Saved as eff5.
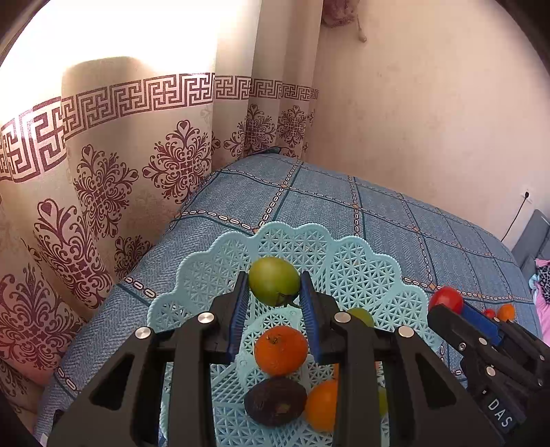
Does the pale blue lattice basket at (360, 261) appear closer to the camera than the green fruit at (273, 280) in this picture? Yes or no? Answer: no
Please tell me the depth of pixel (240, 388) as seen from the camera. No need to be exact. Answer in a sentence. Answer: The camera is separated from pixel (240, 388) by 120 millimeters.
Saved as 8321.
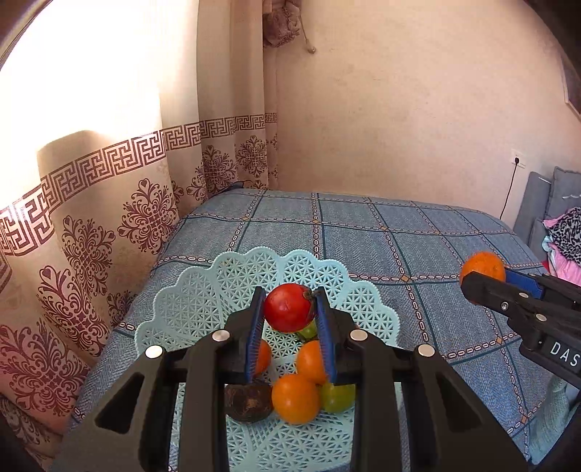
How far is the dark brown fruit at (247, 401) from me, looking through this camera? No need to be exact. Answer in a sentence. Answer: Looking through the camera, the dark brown fruit at (247, 401) is about 129 millimeters away.
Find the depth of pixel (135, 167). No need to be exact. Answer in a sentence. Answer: From where the picture was taken, pixel (135, 167) is about 270 millimeters away.
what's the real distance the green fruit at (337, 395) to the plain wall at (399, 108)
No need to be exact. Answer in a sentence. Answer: The plain wall at (399, 108) lies at a distance from the green fruit at (337, 395) of about 1156 millimeters.
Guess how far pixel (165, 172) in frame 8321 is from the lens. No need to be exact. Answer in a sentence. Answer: By my estimate, pixel (165, 172) in frame 8321 is 327 millimeters from the camera.
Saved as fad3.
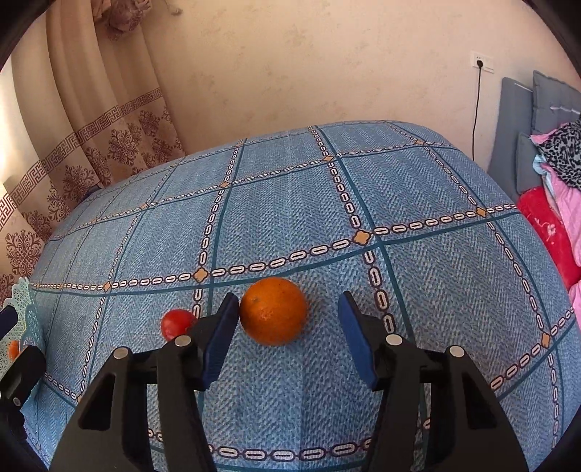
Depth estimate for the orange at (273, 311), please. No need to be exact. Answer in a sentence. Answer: In camera coordinates, the orange at (273, 311) has a depth of 105 millimeters.
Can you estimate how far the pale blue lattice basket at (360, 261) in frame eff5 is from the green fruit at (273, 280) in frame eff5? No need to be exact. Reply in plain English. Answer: Straight-line distance, the green fruit at (273, 280) in frame eff5 to the pale blue lattice basket at (360, 261) in frame eff5: 116 millimeters.
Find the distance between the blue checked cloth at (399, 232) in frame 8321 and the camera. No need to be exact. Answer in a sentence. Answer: The distance from the camera to the blue checked cloth at (399, 232) in frame 8321 is 375 millimeters.
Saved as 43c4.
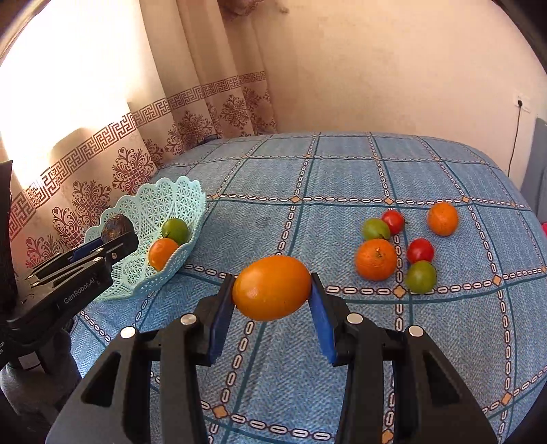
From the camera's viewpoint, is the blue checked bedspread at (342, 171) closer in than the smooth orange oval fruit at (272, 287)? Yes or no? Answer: no
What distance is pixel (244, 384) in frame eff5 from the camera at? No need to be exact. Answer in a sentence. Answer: The camera sees pixel (244, 384) in frame eff5 at a depth of 123 millimeters.
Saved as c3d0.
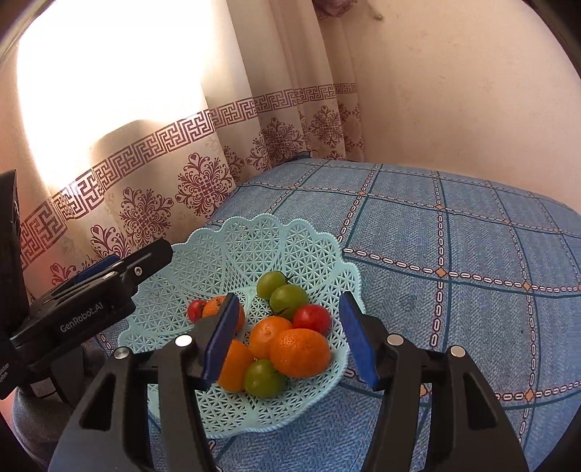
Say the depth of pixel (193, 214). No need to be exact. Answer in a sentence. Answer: By my estimate, pixel (193, 214) is 424 millimeters from the camera.
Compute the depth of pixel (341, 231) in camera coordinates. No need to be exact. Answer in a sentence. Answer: Seen from the camera, pixel (341, 231) lies at a depth of 276 millimeters.
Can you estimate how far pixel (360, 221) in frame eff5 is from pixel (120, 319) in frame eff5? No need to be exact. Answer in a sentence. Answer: The real-world distance between pixel (120, 319) in frame eff5 and pixel (360, 221) in frame eff5 is approximately 328 millimeters.
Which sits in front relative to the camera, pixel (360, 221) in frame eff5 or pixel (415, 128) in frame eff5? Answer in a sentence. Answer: Between pixel (360, 221) in frame eff5 and pixel (415, 128) in frame eff5, the one that comes first in depth is pixel (360, 221) in frame eff5.
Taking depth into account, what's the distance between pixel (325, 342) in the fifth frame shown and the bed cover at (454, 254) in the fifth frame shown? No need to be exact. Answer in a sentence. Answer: The vector from pixel (325, 342) in the fifth frame shown to the bed cover at (454, 254) in the fifth frame shown has a length of 193 millimeters.
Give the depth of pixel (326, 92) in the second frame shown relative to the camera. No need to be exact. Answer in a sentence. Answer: The distance from the camera to pixel (326, 92) in the second frame shown is 879 millimeters.
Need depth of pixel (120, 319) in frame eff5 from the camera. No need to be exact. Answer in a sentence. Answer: The camera sees pixel (120, 319) in frame eff5 at a depth of 137 millimeters.
